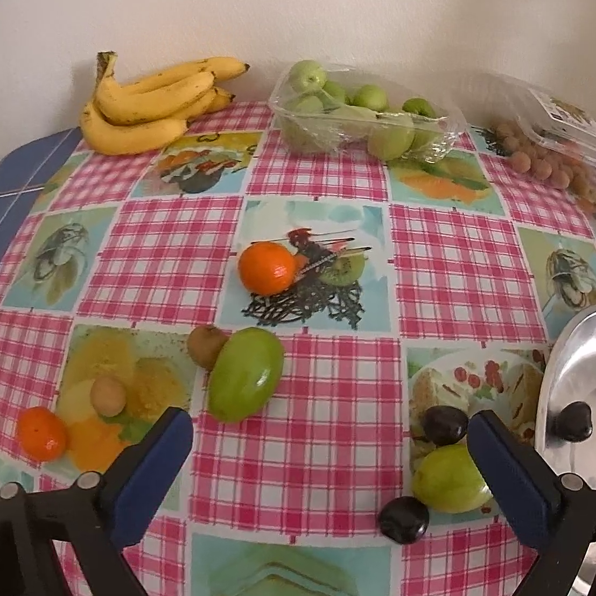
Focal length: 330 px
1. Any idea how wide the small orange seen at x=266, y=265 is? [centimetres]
Just about 3.7 centimetres.
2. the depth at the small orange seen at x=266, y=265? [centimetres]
Approximately 20.2 centimetres.
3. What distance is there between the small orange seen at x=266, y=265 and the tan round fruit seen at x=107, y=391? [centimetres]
Roughly 12.8 centimetres in a straight line.
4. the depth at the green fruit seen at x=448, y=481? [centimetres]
14.1 centimetres.
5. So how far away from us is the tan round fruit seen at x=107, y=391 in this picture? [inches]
6.5 inches from the camera.
